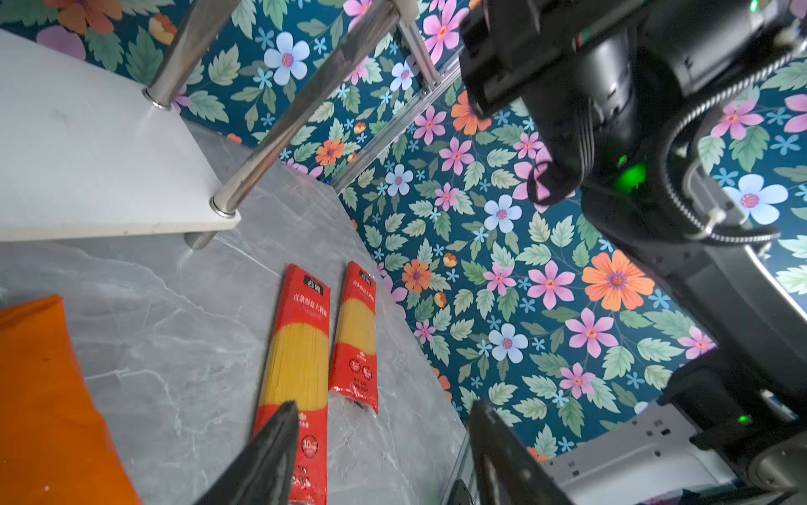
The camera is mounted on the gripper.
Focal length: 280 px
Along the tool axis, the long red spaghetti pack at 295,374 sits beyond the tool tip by 185 mm.
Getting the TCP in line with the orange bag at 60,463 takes 178 mm left and 76 mm down.
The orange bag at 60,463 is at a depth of 153 mm.
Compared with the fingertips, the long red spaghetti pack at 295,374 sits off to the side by 108 mm left.
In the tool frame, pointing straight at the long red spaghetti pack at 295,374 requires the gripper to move down.
